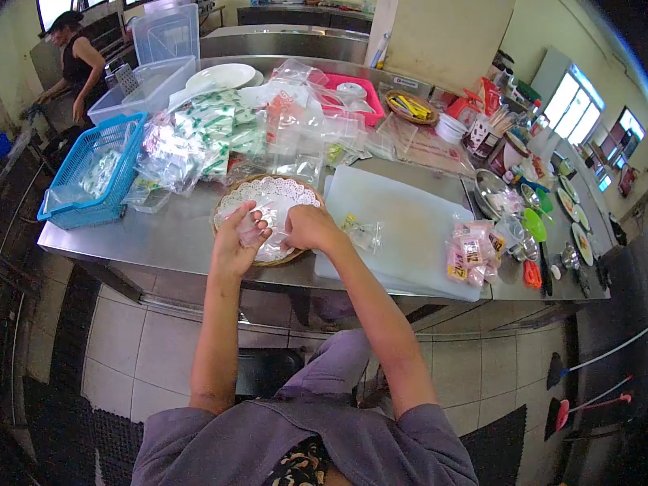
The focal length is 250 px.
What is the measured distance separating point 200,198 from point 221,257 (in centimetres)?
27.2

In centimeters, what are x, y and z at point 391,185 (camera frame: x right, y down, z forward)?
(14.3, -12.0, 50.4)

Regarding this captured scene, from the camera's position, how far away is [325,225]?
13.84 inches

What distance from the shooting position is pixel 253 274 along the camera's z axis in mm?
426

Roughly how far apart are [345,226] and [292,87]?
446 mm

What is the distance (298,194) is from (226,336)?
29.2 centimetres

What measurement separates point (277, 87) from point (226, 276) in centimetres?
53.5

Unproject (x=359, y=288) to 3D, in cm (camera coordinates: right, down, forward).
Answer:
(4.8, 6.0, 32.8)

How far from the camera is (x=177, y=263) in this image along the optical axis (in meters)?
0.402

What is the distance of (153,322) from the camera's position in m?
1.041

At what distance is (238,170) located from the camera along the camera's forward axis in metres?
0.494

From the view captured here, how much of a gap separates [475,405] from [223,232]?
164.1 centimetres

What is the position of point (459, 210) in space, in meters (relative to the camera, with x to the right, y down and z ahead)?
(0.309, -0.075, 0.507)

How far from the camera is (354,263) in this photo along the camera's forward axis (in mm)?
333

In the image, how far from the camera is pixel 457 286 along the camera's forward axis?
0.423 meters

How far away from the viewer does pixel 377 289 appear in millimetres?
323

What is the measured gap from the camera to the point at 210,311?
31.5cm
